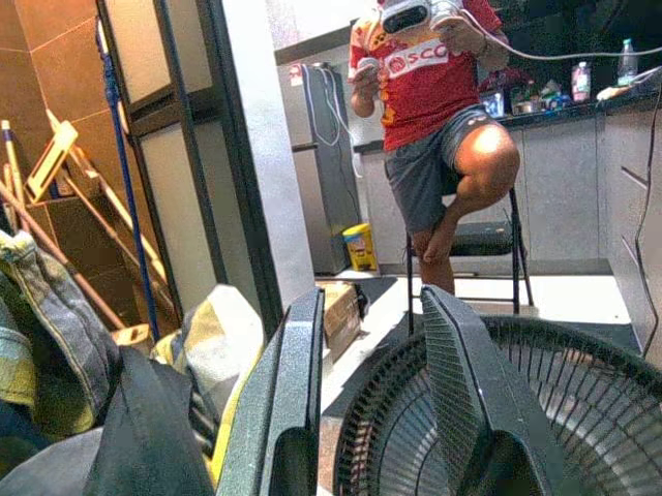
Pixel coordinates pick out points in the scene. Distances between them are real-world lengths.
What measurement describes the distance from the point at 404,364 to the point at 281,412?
0.378 meters

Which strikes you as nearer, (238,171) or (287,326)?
(287,326)

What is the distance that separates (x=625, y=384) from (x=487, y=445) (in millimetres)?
343

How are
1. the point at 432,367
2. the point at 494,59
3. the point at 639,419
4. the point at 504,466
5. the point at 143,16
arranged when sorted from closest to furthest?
the point at 504,466
the point at 432,367
the point at 639,419
the point at 143,16
the point at 494,59

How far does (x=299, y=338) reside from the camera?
0.269ft

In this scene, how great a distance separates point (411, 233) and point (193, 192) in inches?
27.41

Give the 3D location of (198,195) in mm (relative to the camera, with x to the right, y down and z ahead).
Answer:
(-329, -123, 1060)

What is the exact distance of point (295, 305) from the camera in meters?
0.091

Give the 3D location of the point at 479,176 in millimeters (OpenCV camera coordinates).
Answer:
(384, -174, 1071)

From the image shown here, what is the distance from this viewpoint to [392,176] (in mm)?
1386

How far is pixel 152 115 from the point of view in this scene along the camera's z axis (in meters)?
1.134

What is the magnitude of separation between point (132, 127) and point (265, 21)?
0.506 m

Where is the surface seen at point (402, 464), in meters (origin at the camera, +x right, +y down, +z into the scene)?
(0.072, 0.213, 0.407)

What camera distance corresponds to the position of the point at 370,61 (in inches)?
48.07

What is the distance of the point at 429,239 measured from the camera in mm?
1360

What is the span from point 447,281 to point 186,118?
0.926 metres

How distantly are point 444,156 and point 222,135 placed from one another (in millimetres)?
641

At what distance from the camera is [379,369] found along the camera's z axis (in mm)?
433

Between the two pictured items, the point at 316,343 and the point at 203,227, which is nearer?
the point at 316,343

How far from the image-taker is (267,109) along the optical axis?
1.257 metres

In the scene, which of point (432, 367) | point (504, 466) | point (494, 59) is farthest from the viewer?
point (494, 59)

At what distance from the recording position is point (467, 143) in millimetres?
1116

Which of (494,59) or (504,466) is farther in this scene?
(494,59)
